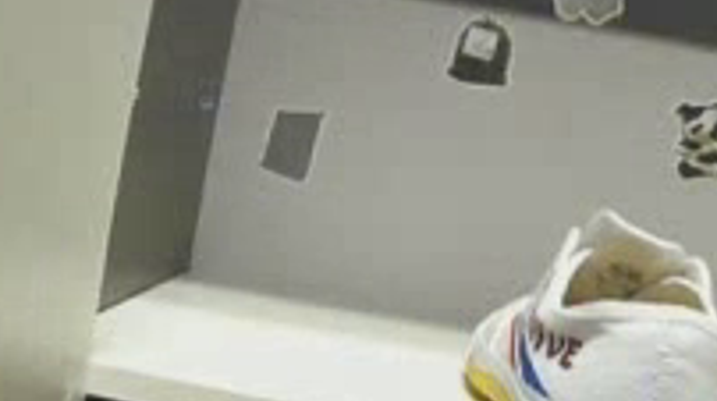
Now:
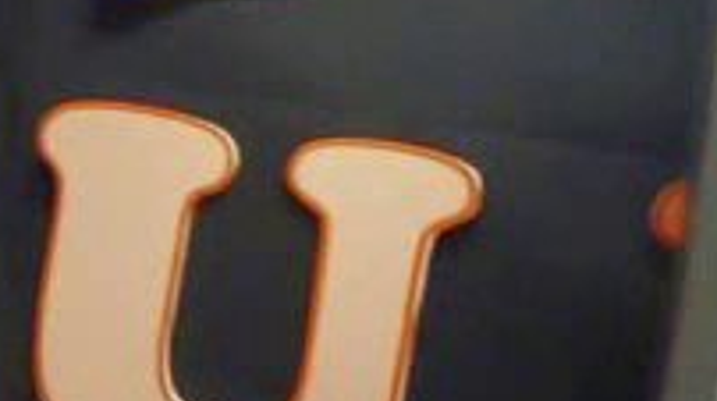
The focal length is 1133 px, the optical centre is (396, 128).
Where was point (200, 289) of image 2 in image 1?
out of view
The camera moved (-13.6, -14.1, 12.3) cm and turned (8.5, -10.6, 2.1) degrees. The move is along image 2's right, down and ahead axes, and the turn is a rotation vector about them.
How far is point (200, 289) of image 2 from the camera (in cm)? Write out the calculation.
Match in image 1: out of view, so can't triangulate
Depth by eye: about 82.4 cm
